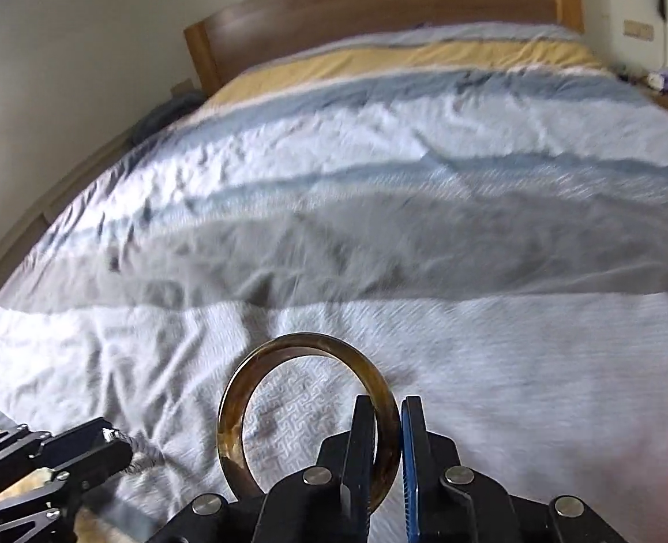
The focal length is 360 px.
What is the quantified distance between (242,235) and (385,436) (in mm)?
320

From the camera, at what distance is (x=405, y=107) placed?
0.627 m

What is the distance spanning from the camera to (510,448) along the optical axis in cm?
14.1

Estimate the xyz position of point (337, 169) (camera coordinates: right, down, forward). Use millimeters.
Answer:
(2, -136, 463)

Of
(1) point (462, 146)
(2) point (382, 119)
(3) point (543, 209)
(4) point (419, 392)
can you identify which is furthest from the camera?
(2) point (382, 119)

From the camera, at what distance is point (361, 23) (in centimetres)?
128.3

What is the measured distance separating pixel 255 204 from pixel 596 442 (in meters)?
0.428

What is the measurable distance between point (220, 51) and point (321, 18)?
1.809 feet

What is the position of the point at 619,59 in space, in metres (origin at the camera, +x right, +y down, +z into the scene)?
(1.241, -1.065, 1.030)

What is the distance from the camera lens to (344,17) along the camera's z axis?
4.213 feet

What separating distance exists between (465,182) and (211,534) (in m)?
0.363

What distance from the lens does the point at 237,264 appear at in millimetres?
339

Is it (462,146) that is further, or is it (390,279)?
(462,146)

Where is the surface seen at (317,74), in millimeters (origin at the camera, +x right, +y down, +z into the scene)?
(-78, -673, 1085)

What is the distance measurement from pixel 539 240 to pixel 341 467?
24.1cm

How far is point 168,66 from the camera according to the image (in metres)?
1.632

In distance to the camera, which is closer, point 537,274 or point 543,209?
point 537,274

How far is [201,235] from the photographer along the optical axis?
1.375 ft

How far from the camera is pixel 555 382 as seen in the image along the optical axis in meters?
0.157

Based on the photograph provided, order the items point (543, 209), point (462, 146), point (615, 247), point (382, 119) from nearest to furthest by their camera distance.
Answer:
point (615, 247), point (543, 209), point (462, 146), point (382, 119)

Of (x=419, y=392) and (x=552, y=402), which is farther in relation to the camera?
(x=419, y=392)

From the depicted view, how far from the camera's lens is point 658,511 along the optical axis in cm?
8.3

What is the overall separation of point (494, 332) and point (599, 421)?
0.084 m
